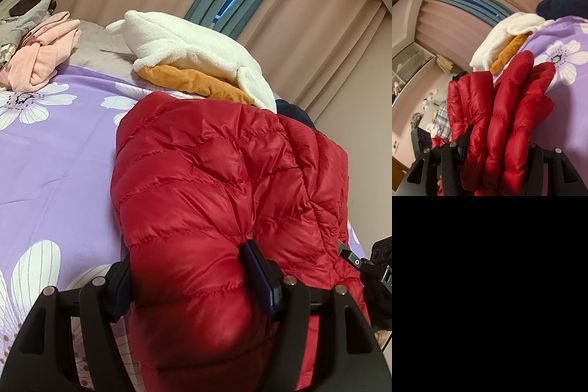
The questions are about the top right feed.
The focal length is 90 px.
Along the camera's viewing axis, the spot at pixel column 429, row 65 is 134.7 cm out.
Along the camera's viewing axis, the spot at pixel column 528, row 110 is 7.0 cm out.
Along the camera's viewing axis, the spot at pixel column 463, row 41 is 116.1 cm out.
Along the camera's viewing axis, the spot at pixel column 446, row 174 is 4.1 cm out.
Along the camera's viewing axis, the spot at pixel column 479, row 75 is 11.1 cm out.
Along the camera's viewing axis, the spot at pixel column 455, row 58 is 143.1 cm out.
